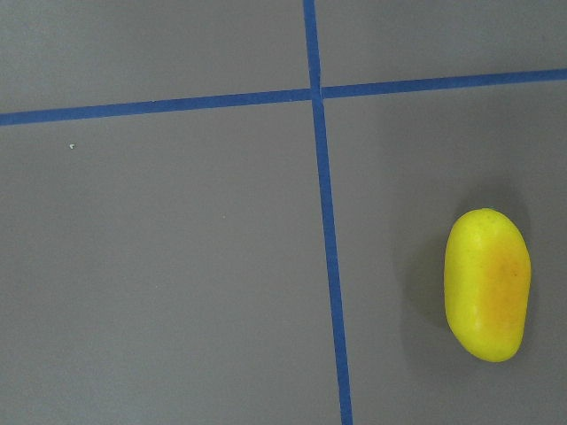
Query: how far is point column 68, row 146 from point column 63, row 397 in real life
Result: About 20.9 centimeters
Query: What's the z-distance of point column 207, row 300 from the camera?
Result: About 34.5 centimeters
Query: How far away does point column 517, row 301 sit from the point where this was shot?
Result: About 31.1 centimeters
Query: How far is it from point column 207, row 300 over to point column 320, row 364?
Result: About 10.9 centimeters
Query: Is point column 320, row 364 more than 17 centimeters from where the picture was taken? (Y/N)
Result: Y
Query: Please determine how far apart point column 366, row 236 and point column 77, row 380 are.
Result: About 26.9 centimeters
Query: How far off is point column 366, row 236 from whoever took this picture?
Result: About 35.0 centimeters
